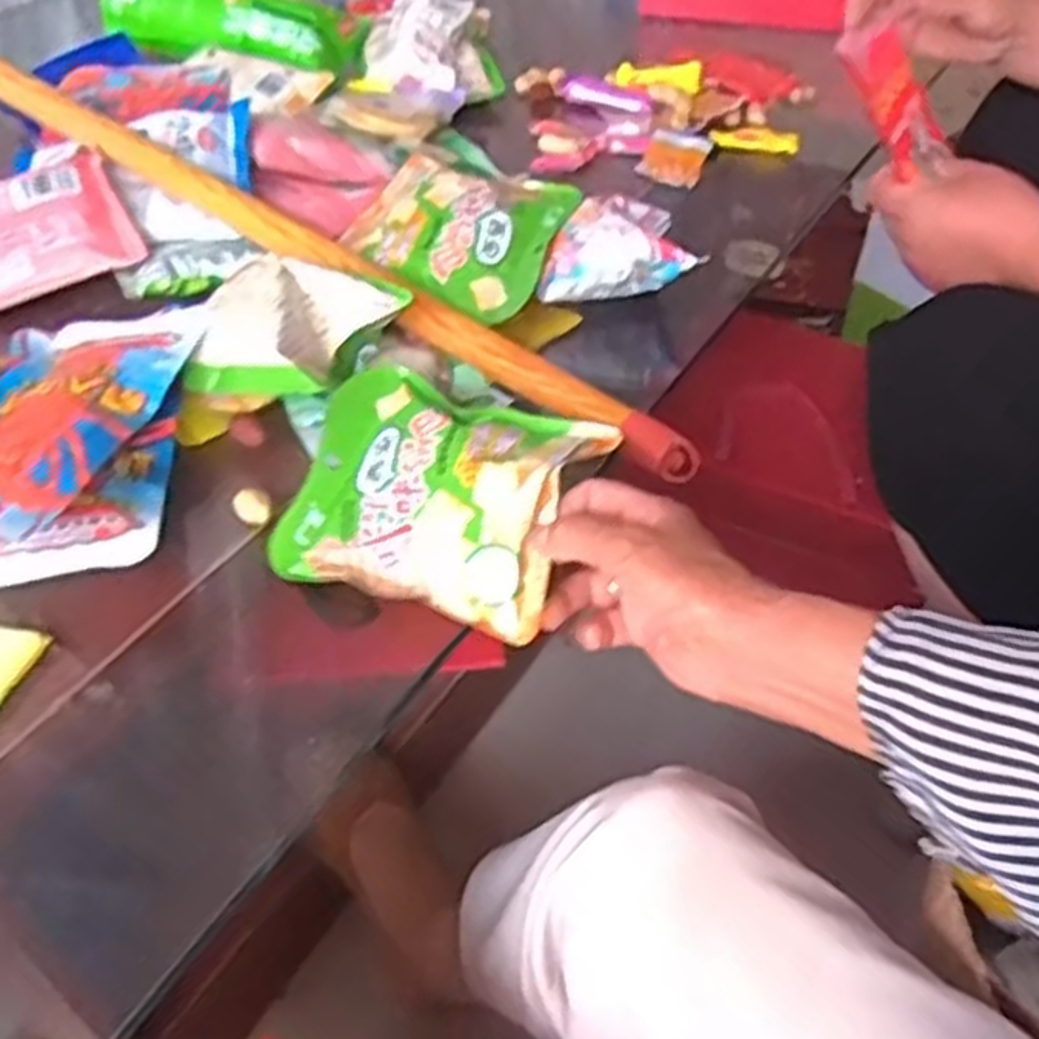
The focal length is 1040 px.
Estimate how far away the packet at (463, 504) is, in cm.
51.8
